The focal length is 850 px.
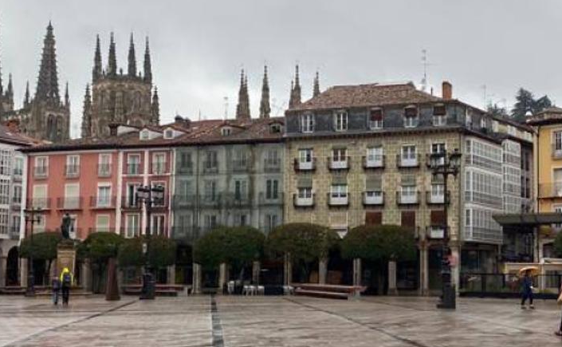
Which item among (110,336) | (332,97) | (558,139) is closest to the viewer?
(110,336)

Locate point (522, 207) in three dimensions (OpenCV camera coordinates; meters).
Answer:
(20.01, 2.90, 72.65)

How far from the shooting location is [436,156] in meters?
36.3

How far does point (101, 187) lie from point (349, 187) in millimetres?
20665

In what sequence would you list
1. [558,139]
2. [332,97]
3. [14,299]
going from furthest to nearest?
[332,97] > [558,139] > [14,299]

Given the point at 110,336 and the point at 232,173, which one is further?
the point at 232,173

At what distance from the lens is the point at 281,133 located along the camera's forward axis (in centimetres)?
6901

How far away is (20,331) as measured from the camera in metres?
19.3

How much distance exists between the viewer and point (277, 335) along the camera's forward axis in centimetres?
1814

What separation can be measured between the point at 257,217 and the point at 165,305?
32942mm

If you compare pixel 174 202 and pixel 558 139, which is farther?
pixel 174 202

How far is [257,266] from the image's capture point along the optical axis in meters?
65.4

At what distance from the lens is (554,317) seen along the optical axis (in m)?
26.9

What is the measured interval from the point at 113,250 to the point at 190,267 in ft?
25.0

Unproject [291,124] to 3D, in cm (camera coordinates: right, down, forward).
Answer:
(79, -383, 6798)

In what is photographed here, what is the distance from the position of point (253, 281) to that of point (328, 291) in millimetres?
21271

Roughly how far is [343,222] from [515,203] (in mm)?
15430

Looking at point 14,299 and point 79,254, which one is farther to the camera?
point 79,254

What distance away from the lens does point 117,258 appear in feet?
203

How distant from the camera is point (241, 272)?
2552 inches

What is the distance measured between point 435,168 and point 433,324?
14.2m

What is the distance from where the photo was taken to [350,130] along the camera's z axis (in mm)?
65985

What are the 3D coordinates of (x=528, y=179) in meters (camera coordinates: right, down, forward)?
(20.98, 0.60, 74.60)
